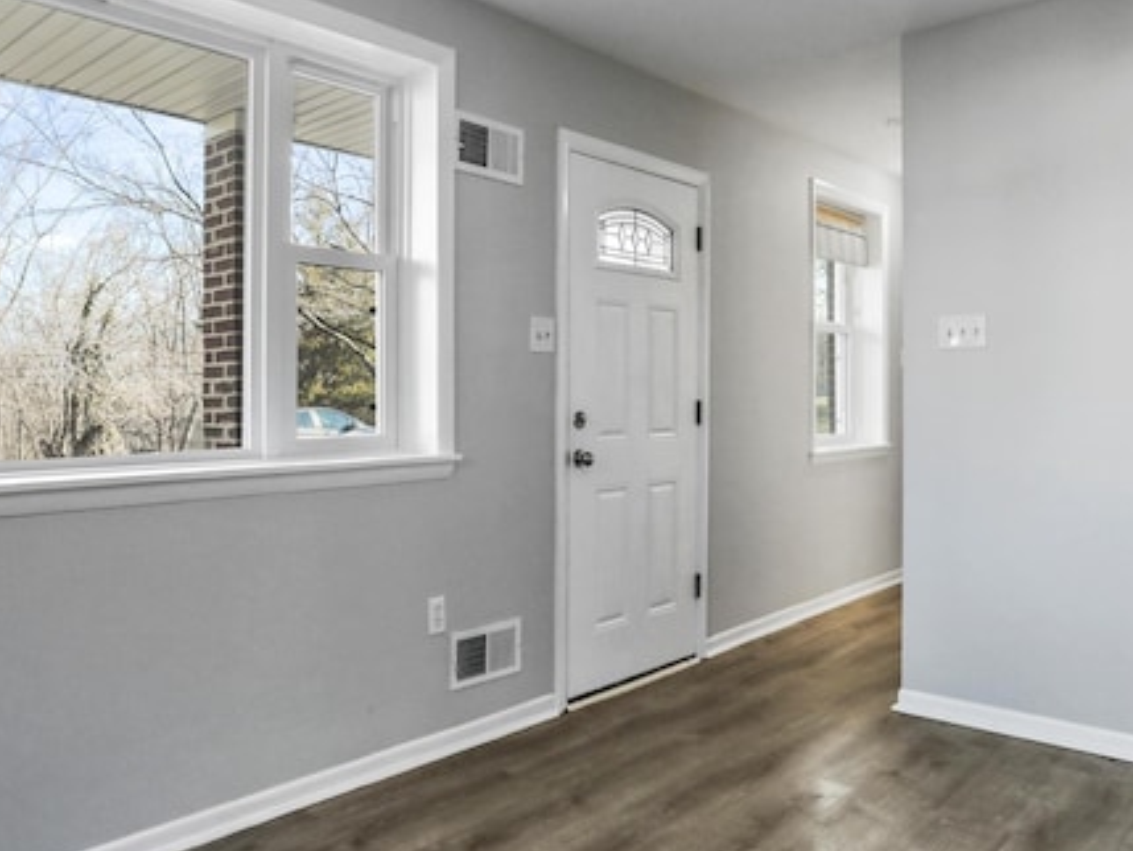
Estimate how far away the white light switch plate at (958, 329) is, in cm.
344.1
